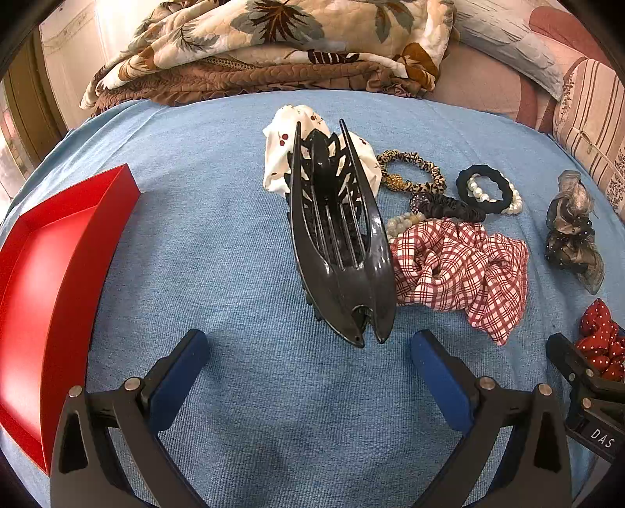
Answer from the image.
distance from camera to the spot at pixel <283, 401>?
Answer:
About 8.7 cm.
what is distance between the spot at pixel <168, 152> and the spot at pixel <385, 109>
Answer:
About 27.5 cm.
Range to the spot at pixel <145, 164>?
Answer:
About 20.3 cm.
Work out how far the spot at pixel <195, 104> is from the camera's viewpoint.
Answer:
About 31.9 cm.
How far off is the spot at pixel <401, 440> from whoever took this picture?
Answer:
About 7.5 cm.
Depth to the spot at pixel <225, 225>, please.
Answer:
About 14.5 cm.
